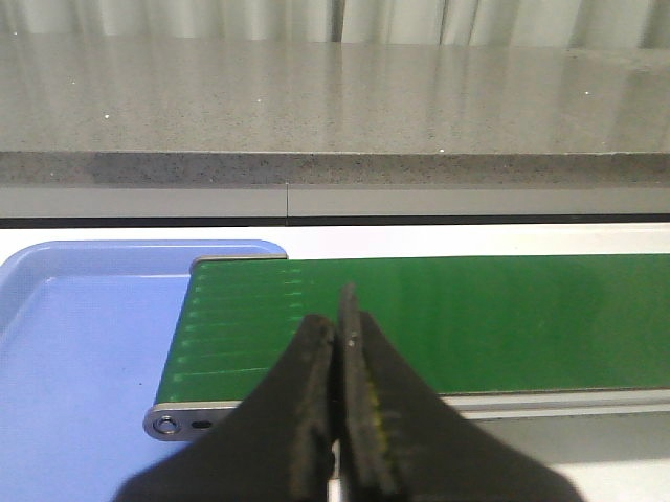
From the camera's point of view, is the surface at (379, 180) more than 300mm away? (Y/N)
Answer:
Y
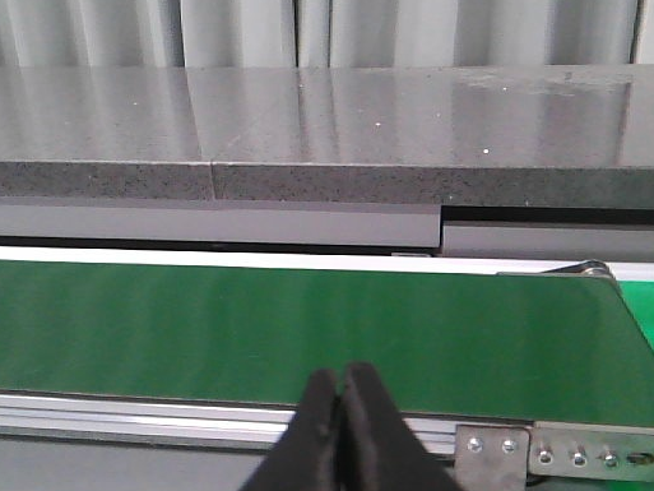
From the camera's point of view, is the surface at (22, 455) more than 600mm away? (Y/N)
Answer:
N
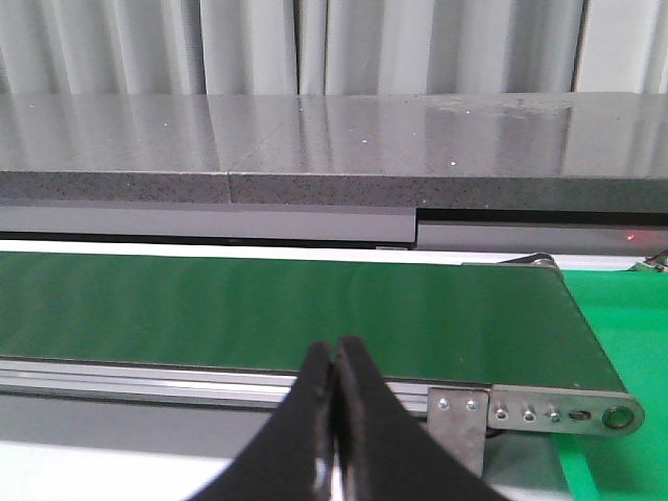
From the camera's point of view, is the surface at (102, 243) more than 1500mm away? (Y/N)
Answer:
N
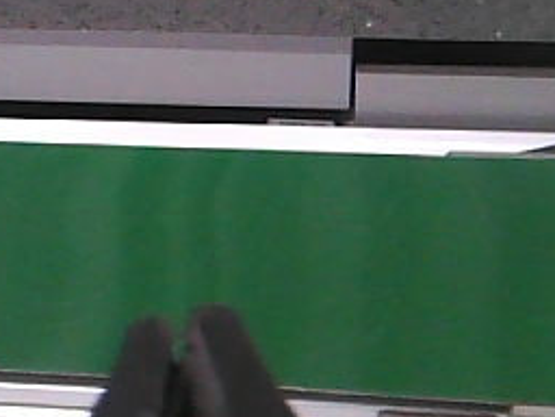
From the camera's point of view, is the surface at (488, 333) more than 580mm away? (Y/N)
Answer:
N
